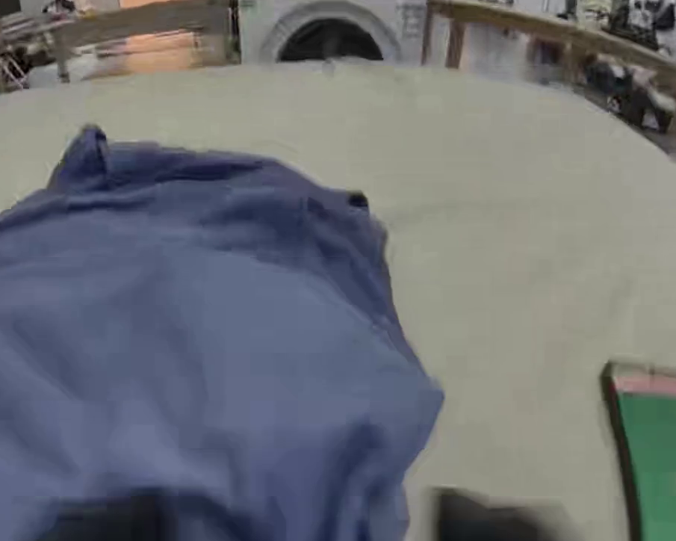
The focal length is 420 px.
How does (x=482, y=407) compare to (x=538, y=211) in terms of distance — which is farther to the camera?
(x=538, y=211)

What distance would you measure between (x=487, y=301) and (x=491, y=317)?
0.053 ft

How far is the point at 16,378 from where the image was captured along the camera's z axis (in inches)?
7.17

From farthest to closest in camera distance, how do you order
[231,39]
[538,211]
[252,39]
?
[231,39], [252,39], [538,211]

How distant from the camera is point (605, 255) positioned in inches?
13.67

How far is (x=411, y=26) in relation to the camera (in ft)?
3.99

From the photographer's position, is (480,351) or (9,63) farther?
(9,63)

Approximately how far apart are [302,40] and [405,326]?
1.28m

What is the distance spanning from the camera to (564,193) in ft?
1.43

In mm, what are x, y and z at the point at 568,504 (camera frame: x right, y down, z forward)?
(120, 115, 174)

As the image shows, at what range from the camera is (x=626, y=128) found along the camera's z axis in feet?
2.48

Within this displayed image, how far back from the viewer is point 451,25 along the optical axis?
4.095 feet

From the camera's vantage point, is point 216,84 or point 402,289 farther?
point 216,84

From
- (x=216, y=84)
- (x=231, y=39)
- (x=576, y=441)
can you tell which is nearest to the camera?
(x=576, y=441)

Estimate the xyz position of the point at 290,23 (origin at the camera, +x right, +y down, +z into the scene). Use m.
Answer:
(-0.136, -0.791, 1.213)

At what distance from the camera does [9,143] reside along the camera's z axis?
0.53 meters

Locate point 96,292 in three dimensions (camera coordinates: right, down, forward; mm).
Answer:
(-149, 12, 236)

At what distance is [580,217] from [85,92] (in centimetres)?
95.0

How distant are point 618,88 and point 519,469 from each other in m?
4.51

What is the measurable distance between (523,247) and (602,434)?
176 mm

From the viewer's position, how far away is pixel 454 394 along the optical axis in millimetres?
225

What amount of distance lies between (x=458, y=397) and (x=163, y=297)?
0.586ft

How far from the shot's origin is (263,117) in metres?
0.56
